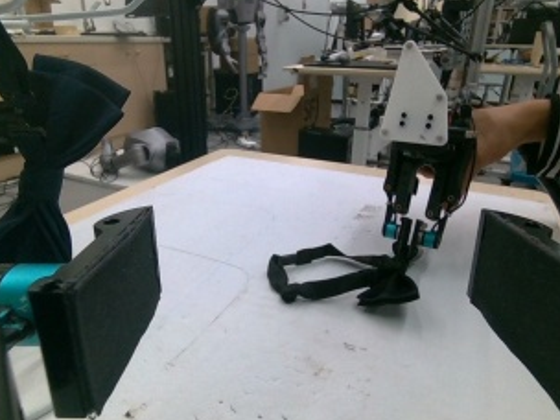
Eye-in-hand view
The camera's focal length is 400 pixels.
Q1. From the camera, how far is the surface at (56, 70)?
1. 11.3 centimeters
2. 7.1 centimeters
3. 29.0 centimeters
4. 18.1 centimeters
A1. 4

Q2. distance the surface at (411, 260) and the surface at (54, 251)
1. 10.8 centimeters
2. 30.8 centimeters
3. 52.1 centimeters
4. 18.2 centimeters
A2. 2

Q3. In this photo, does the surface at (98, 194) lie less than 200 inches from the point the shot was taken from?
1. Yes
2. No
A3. 1

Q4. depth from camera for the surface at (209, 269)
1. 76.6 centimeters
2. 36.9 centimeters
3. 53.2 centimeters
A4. 2

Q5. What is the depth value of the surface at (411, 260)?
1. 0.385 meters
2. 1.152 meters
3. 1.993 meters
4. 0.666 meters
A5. 1

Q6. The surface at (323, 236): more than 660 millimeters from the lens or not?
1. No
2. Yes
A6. 1

